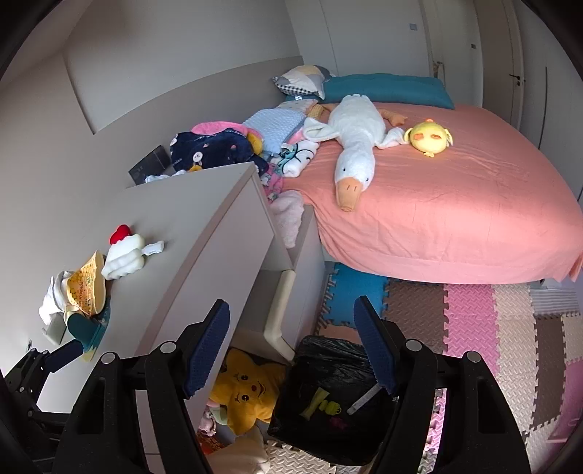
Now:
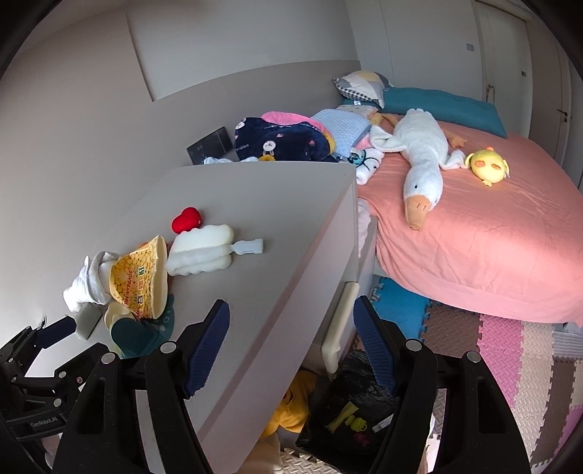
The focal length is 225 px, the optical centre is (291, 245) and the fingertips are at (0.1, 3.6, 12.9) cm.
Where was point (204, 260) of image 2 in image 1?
[124, 264]
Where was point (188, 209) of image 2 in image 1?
[121, 226]
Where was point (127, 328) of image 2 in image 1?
[79, 324]
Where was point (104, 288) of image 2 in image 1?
[65, 298]
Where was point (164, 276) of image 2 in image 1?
[103, 281]
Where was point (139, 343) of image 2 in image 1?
[88, 335]
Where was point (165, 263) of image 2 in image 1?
[101, 270]
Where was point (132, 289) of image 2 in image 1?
[83, 295]
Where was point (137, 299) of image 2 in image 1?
[87, 302]
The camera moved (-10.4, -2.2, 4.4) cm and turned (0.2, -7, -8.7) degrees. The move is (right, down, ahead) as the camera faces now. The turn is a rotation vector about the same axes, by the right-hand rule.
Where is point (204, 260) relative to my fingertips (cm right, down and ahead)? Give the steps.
Same point in image 1: (124, 264)
Lens distortion: too large to triangulate
Depth by eye ≈ 22.5 cm
Right of the camera ≈ -9.2 cm
Down from the camera ≈ 1.6 cm
Offset = (right, down, depth) − fingertips = (-9.2, 1.6, 22.5) − (0.1, 3.6, 12.9) = (-9.3, -2.0, 9.6) cm
Would the fingertips close on that exact spot? no
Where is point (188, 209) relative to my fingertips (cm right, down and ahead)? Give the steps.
Same point in image 1: (121, 226)
Lens distortion: too large to triangulate
Depth by eye ≈ 30.8 cm
Right of the camera ≈ -15.4 cm
Down from the camera ≈ -5.4 cm
Offset = (right, down, depth) − fingertips = (-15.4, -5.4, 30.8) − (0.1, 3.6, 12.9) = (-15.5, -9.0, 17.9) cm
Would the fingertips close on that exact spot? no
